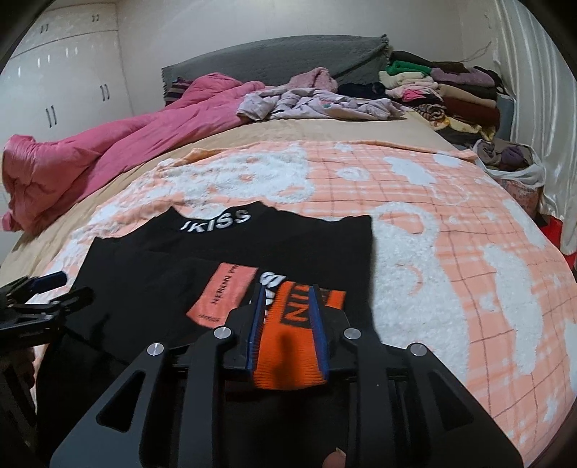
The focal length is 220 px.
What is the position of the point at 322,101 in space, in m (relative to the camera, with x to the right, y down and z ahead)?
(0.146, -0.558, 0.787)

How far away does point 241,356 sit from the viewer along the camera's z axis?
0.067m

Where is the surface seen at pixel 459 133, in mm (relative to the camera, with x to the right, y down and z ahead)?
(1142, -687, 1012)

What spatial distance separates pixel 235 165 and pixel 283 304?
0.365m

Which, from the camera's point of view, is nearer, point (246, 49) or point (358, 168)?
point (358, 168)

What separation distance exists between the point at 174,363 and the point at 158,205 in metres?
0.336

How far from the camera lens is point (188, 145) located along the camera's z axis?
746 mm

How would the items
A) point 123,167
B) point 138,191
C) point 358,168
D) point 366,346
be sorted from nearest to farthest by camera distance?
point 366,346 < point 358,168 < point 138,191 < point 123,167

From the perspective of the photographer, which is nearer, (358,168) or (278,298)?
(278,298)

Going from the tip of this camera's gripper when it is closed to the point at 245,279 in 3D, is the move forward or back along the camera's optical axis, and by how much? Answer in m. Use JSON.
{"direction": "forward", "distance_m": 0.066}

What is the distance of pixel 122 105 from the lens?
1.801 meters

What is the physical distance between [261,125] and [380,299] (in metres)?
0.810

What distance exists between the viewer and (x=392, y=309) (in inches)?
6.64

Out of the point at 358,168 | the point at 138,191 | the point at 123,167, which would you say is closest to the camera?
the point at 358,168

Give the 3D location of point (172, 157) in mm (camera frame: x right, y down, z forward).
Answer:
(-385, -265, 641)

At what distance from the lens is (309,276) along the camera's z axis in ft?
0.616

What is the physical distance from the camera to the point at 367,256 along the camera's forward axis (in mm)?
191

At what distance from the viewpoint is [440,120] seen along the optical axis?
1030 mm

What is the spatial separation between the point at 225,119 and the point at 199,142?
0.549ft

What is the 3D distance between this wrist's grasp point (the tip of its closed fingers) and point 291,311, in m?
0.036

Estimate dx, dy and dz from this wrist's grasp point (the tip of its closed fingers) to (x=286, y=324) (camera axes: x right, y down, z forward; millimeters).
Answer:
(-1, 27, 21)

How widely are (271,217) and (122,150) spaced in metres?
0.839

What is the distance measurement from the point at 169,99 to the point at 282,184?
1.995 meters

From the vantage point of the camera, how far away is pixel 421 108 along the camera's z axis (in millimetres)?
1060

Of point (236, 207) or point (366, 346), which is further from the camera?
point (236, 207)

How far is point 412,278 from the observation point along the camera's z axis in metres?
0.190

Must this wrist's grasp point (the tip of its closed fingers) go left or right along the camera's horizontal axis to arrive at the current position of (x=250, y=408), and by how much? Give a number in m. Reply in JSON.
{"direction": "left", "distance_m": 0.026}
